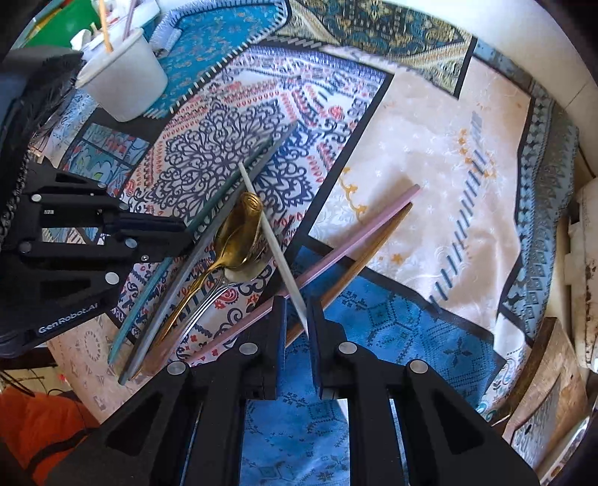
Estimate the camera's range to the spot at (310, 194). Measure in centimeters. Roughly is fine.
15 centimeters.
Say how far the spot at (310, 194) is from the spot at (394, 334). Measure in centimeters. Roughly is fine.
I'd say 10 centimeters.
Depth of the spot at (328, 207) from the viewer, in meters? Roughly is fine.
0.14 meters, roughly.
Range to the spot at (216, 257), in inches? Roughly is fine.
Somewhere near 6 inches.
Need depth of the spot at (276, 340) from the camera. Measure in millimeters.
About 81 millimeters.
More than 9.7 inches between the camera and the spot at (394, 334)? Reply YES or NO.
NO
